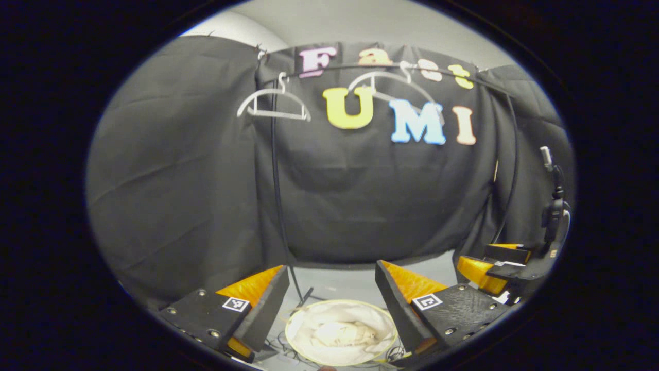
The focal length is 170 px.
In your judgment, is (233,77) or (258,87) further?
(258,87)

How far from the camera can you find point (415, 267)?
115.4 cm

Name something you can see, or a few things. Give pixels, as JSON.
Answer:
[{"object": "clothes", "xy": [342, 334]}, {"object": "hamper", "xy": [304, 344]}]

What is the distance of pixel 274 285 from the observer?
101 millimetres

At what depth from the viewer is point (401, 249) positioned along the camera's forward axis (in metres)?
1.164

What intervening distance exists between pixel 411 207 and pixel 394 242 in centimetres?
35.5

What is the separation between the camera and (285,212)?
1.110 meters

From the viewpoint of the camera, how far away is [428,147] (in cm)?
83.1

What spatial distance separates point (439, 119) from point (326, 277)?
4.953 feet

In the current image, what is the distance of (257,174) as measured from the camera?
1.082 metres

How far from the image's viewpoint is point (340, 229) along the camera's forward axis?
114.1 cm

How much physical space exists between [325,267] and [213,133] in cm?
140.0

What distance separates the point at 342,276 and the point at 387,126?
4.191 feet

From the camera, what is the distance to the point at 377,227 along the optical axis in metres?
1.099

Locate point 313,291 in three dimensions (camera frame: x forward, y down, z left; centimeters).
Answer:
(99.7, 88.3, 12.5)

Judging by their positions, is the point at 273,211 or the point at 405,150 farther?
the point at 273,211

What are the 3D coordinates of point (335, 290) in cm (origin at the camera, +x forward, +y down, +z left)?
(101.2, 87.3, -4.5)
